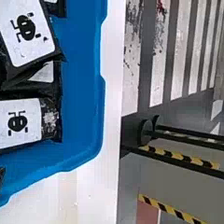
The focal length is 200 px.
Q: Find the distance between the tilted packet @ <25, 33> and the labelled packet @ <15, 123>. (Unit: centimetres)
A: 10.3 cm
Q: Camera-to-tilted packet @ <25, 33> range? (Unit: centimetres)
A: 19.7 cm
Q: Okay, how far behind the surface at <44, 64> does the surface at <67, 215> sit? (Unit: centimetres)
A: 16.5 cm
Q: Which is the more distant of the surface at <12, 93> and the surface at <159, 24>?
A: the surface at <159, 24>
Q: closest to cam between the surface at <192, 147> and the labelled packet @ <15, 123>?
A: the labelled packet @ <15, 123>
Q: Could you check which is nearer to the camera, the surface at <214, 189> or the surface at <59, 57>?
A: the surface at <59, 57>
